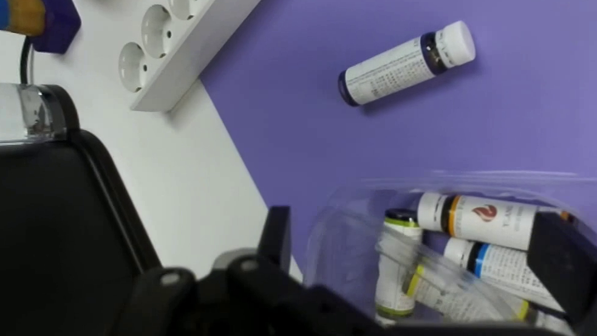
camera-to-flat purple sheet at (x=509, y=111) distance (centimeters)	23.6
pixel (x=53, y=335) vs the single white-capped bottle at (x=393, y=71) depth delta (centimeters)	13.2
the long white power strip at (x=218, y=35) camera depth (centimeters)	34.7
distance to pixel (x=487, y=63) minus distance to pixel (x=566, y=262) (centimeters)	11.0
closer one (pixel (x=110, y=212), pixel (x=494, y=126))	pixel (x=494, y=126)
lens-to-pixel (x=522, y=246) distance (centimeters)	22.0
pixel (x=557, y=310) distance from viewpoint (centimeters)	21.1
